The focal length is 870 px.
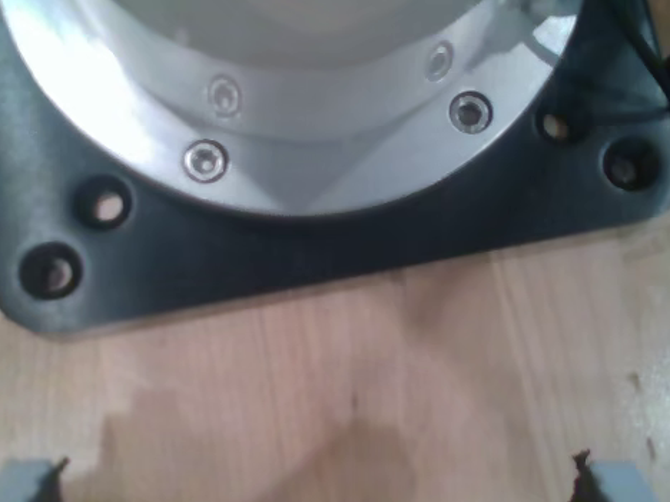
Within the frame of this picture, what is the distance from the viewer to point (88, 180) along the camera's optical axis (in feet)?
0.589

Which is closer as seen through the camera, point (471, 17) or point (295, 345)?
point (471, 17)

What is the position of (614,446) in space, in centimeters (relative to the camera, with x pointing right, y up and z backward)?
(5.8, -4.1, -18.2)

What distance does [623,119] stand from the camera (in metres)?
0.187

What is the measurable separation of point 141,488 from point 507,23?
0.389ft

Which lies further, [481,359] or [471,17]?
[481,359]

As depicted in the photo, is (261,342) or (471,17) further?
(261,342)

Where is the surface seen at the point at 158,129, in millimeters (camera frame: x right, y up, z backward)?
(-34, 24, -170)

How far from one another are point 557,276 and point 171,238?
0.269ft

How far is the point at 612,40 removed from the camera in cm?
19.0

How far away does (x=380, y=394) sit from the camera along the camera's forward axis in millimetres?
181

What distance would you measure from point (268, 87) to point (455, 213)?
49 millimetres

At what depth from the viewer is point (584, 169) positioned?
18.5cm

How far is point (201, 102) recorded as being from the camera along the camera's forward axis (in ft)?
0.548

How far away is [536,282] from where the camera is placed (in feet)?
0.611

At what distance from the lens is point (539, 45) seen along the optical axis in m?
0.176

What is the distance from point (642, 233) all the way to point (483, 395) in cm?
4.9

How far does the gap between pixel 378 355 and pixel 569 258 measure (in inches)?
1.81

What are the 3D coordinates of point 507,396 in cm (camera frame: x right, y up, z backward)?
(3.6, -3.0, -18.3)

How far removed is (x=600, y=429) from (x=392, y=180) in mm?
68

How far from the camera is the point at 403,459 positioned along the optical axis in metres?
0.180
